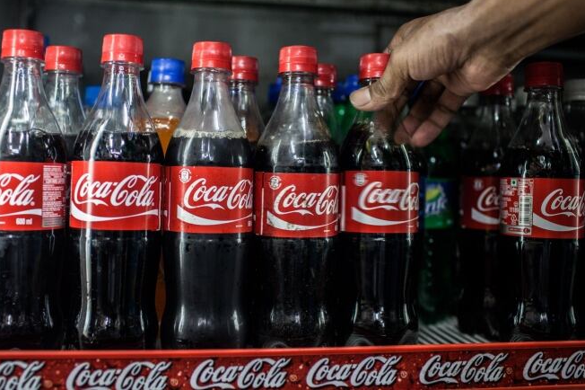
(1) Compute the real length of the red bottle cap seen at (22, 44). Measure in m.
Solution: 0.031 metres.
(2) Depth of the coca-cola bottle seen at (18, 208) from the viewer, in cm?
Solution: 62.3 centimetres.
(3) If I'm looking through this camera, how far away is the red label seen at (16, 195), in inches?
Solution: 24.5 inches.
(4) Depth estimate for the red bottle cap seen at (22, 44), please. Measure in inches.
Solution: 25.3 inches.
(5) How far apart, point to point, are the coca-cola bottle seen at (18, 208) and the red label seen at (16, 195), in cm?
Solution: 0.9 centimetres.
